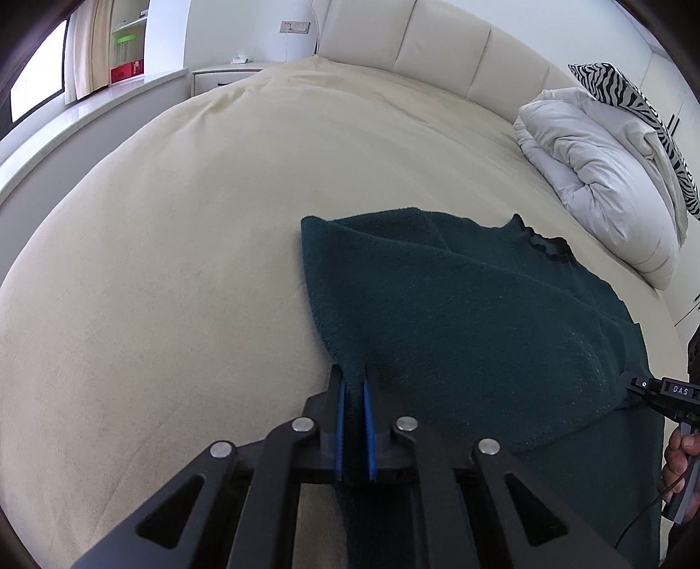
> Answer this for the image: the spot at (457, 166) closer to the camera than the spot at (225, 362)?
Nope
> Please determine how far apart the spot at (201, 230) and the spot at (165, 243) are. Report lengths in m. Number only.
0.025
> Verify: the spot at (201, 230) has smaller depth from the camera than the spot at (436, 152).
Yep
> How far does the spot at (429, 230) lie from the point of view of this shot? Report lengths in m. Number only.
0.184
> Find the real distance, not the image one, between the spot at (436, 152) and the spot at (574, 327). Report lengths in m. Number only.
0.292
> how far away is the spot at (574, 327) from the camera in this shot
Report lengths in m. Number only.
0.169
